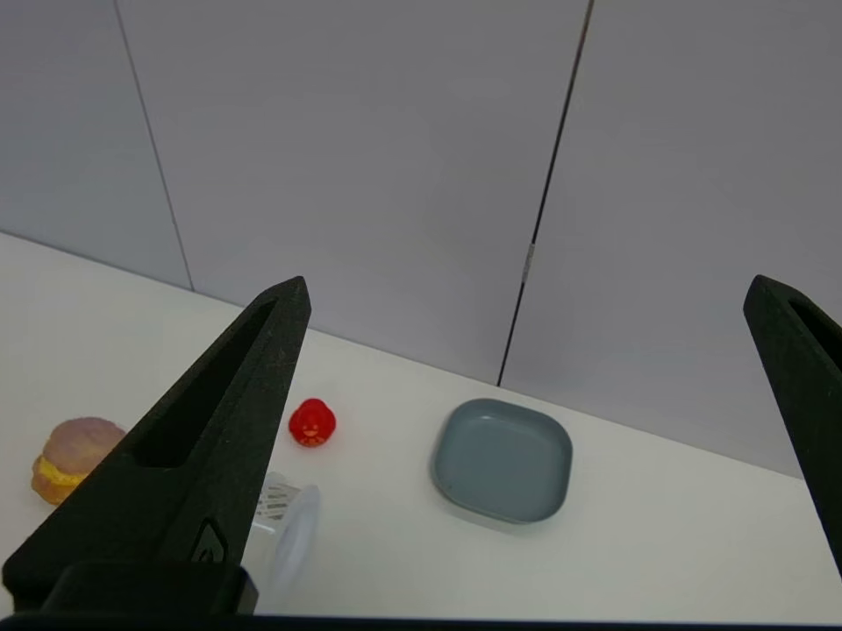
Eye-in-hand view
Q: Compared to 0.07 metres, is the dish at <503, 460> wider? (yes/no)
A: Yes
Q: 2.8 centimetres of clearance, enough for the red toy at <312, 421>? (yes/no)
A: No
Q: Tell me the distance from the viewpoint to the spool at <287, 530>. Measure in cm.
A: About 43.2 centimetres
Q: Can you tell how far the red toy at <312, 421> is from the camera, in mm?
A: About 572 millimetres
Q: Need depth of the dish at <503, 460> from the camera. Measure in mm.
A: About 601 millimetres
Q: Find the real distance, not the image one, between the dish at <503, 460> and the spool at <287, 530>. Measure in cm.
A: About 24.1 centimetres
